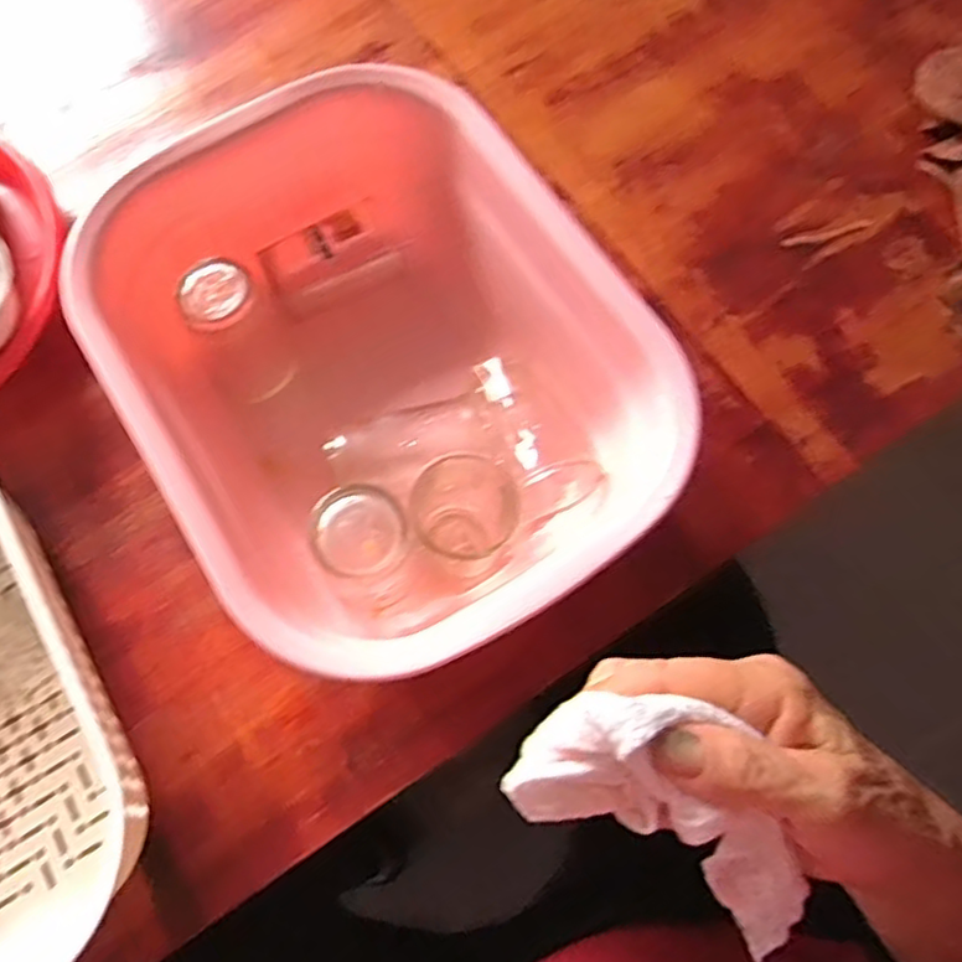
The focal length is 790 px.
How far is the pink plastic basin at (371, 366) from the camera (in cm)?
43.4
